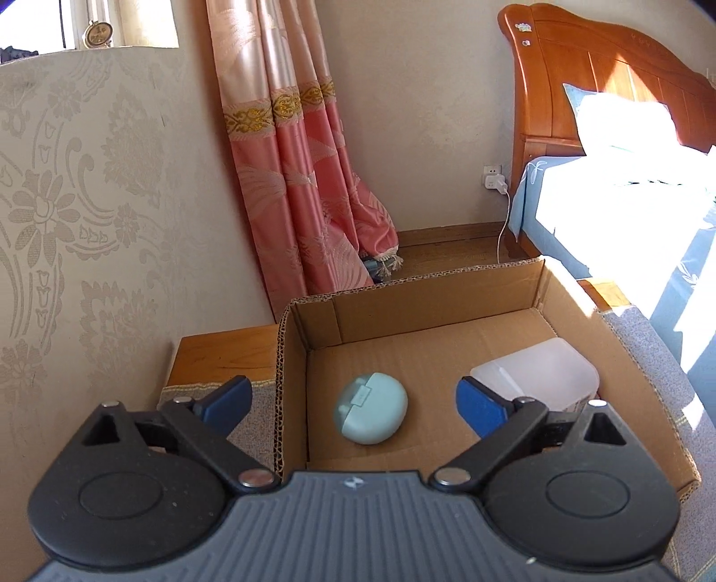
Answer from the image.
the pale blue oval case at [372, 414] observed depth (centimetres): 22.7
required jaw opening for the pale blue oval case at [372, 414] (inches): 2.0
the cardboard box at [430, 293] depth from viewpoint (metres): 0.287
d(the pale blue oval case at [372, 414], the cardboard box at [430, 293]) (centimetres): 11.8
